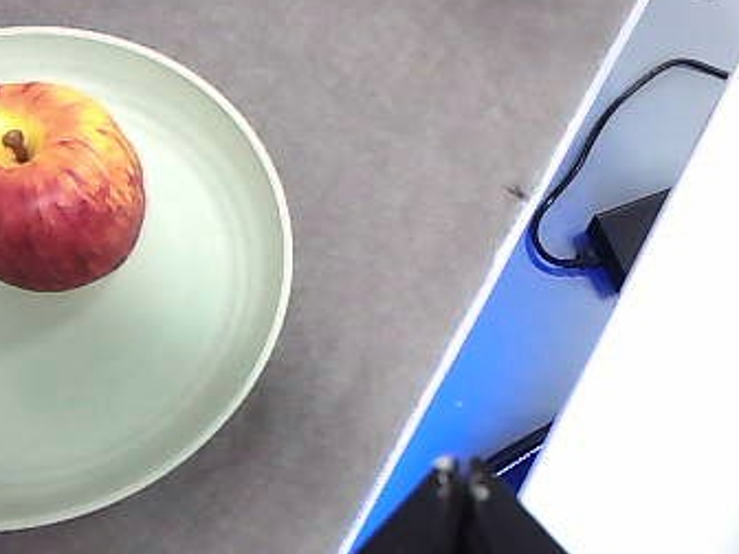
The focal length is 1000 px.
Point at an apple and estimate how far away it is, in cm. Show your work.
Pixel: (31, 174)
Edge pixels: (25, 84), (40, 288)
Apparent size = √((40 - 25)² + (288 - 84)²) = 205 px
Physical size ≈ 7.3 cm
Distance = focal length · physical size / apparent size = 1000 · 7.3 / 205 = 35.6 cm
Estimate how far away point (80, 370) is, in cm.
38.8
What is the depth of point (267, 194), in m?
0.408
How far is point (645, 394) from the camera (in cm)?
41.2
